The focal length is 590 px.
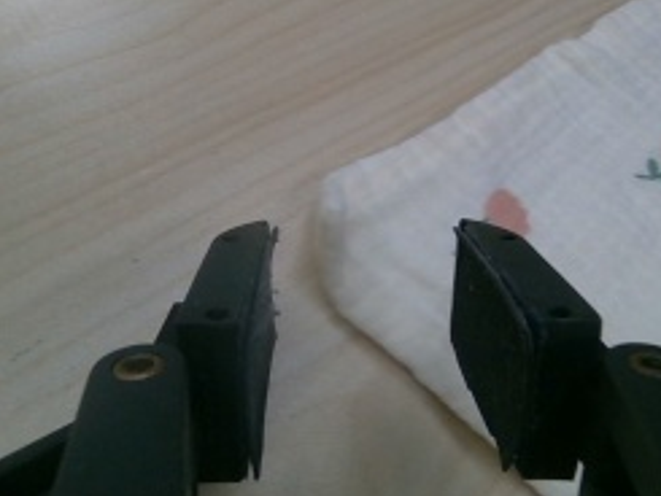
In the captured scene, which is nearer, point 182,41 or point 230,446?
point 230,446

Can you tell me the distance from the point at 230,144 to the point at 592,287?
0.338 ft

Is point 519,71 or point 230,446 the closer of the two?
point 230,446

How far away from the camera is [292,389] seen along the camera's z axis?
0.411 ft

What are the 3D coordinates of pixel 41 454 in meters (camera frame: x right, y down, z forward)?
(-0.033, 0.023, 0.065)

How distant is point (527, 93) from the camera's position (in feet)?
0.627

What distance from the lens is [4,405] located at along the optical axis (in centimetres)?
11.0

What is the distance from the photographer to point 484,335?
3.50 inches

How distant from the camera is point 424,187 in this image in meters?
0.161

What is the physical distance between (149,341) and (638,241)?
137mm

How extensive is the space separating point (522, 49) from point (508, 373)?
15.4cm

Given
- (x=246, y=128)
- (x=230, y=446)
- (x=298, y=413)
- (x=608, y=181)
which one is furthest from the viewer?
(x=608, y=181)

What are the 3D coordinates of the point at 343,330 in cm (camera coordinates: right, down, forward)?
(0.3, 1.9, 13.5)

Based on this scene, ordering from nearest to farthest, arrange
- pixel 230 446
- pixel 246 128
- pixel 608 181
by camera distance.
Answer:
pixel 230 446
pixel 246 128
pixel 608 181

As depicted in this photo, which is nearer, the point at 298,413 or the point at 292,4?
the point at 298,413

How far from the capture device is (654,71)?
0.215 meters

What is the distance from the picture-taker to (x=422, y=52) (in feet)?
0.616

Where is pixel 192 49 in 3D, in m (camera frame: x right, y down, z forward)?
(-0.039, -0.057, 0.164)

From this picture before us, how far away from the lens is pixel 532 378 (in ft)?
0.242

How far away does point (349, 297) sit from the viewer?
0.139 m

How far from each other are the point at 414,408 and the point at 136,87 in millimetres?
107

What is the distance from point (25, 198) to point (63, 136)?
19mm

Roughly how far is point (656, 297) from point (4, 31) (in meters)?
0.190
